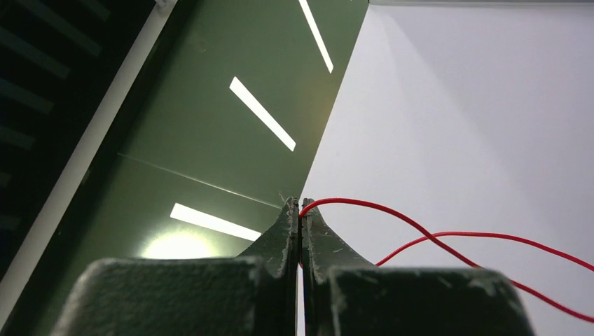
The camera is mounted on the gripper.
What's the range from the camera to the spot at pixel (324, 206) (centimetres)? ~72.6 cm.
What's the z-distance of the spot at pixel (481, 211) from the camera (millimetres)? ~620 mm.
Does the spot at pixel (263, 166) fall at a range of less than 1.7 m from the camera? Yes.
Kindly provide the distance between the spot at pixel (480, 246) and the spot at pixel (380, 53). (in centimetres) ~54.1 cm.
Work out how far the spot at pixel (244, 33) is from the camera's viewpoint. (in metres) ~1.230 m.
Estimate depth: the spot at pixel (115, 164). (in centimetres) ~123.1 cm.
